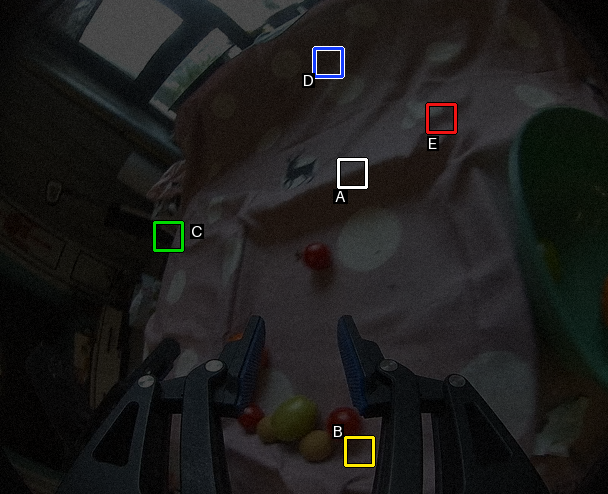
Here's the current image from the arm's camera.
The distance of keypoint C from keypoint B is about 146 centimeters.
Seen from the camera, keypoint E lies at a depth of 20 centimeters.
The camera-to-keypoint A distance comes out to 23 centimeters.
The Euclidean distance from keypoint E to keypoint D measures 28 centimeters.
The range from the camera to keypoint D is 35 centimeters.
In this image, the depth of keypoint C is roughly 128 centimeters.
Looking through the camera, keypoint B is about 13 centimeters away.
